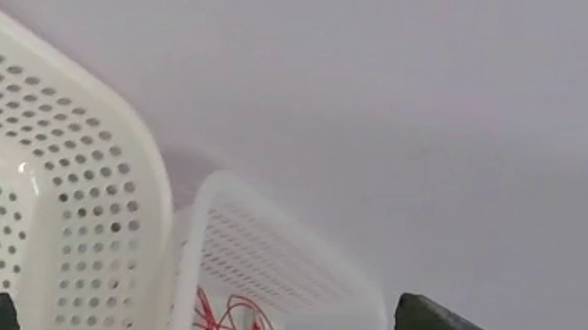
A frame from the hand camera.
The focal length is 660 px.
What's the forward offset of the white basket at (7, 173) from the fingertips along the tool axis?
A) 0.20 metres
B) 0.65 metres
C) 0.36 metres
A) 0.20 metres
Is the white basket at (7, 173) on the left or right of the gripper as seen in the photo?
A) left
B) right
A) left
